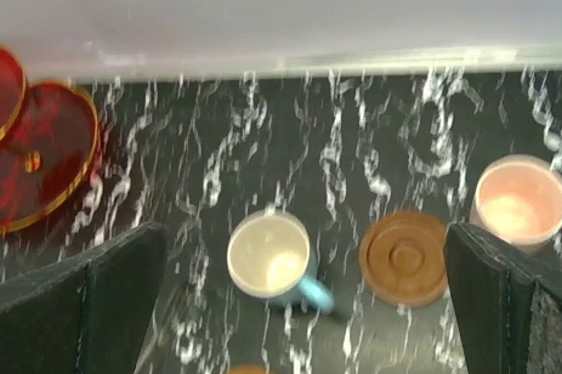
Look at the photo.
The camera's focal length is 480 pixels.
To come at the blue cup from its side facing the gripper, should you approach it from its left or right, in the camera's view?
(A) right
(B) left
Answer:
(A) right
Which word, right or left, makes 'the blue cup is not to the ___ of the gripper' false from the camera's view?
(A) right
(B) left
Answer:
(B) left
